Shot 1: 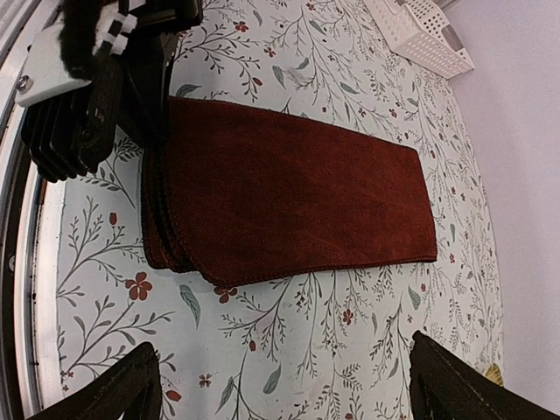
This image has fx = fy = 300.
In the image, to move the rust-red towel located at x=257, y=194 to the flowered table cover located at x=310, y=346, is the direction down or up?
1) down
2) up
1) down
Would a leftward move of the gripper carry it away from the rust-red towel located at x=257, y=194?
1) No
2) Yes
1) No
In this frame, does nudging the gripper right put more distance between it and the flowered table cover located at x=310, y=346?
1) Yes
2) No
2) No
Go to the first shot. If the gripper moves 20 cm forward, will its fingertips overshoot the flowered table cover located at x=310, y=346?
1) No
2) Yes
2) Yes
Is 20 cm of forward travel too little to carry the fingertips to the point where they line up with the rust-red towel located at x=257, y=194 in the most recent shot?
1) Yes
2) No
2) No
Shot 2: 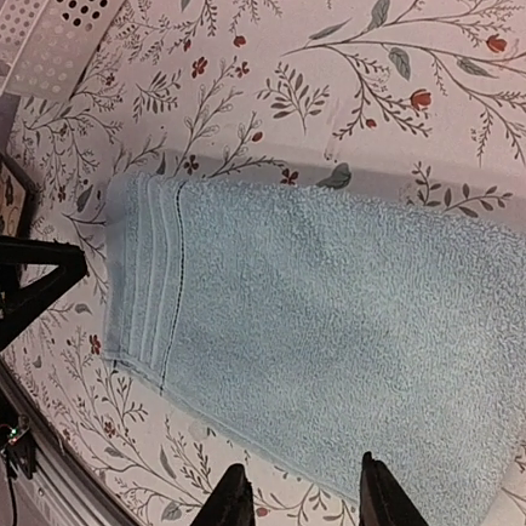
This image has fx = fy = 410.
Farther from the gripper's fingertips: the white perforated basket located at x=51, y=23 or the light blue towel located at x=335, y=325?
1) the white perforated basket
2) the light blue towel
1) the white perforated basket
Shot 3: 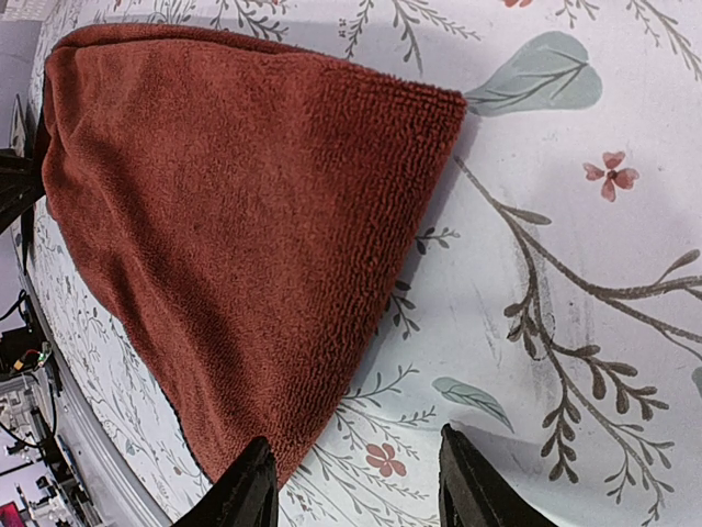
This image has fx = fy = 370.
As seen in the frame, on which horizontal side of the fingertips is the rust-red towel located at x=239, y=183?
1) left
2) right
1) left
